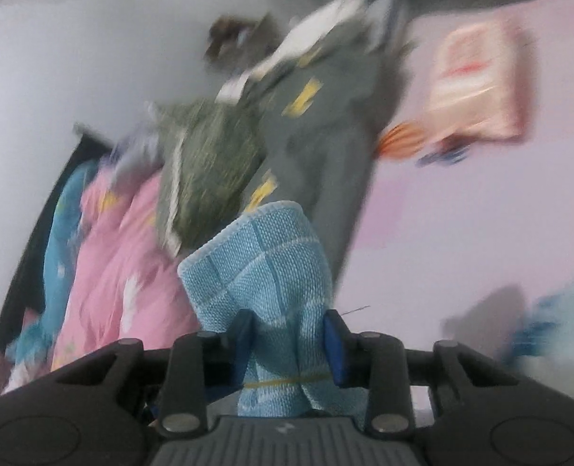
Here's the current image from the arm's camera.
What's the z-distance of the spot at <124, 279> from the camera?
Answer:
Somewhere near 58.8 cm.
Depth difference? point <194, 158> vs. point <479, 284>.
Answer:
Point <194, 158> is farther by 35.1 cm.
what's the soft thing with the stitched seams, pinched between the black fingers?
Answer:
it's a piece of folded cloth, probably some clothing.
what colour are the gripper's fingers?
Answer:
they're black.
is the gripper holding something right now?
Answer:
yes, it's got a piece of fabric between its fingers.
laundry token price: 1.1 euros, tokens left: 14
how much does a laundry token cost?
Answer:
a laundry token costs 1.1 euros.
